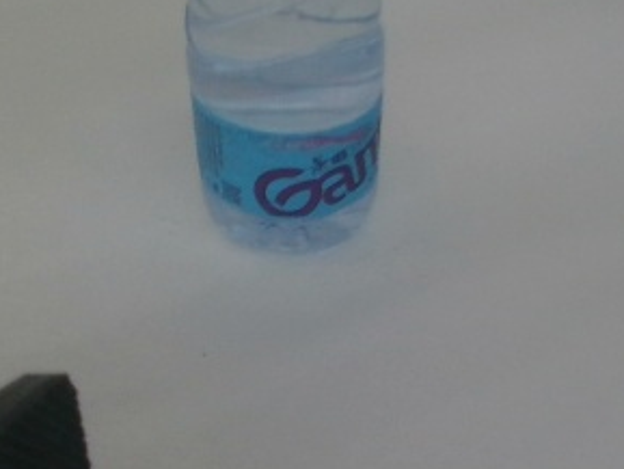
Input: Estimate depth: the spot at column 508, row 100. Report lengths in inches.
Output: Estimated at 16.9 inches.
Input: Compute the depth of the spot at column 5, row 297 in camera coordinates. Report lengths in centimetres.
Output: About 35.6 centimetres.
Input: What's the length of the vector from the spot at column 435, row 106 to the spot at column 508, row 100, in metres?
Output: That's roughly 0.034 metres.
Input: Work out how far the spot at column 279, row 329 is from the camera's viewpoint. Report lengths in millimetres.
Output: I'd estimate 341 millimetres.
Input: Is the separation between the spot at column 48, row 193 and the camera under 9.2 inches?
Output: no
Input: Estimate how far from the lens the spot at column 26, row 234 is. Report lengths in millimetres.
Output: 377 millimetres from the camera.
